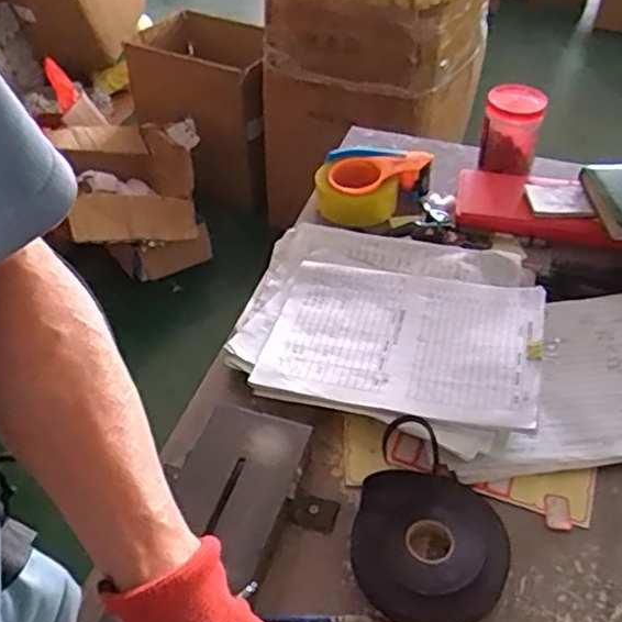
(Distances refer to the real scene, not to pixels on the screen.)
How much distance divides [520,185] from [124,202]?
115.8 centimetres

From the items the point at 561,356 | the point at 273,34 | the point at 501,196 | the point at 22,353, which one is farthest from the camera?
the point at 273,34

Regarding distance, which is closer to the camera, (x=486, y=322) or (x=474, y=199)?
(x=486, y=322)

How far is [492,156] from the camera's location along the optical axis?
1.128 m

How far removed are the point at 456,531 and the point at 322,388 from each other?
0.198 meters

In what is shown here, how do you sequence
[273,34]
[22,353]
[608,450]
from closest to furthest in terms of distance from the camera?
[22,353] < [608,450] < [273,34]

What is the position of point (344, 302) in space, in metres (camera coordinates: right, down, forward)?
(0.041, -0.010, 0.853)

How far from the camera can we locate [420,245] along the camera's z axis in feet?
3.021

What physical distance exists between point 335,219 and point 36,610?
66.6 cm

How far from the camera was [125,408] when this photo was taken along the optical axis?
1.229ft

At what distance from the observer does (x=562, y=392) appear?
750 millimetres

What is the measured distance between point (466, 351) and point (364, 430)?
0.145 metres

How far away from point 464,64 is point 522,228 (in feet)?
3.352

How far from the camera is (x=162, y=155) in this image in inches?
81.37

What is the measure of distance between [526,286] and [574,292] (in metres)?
0.082

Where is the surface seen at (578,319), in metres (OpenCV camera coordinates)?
(0.316, 0.010, 0.827)

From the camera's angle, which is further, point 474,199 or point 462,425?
point 474,199

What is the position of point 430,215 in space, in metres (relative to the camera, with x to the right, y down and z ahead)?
(0.174, -0.139, 1.024)

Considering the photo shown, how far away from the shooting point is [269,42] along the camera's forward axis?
191.5cm

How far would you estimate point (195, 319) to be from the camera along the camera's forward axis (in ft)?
7.147

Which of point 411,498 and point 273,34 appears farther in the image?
point 273,34

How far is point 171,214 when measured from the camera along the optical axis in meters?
1.866

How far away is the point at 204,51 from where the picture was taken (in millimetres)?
2210
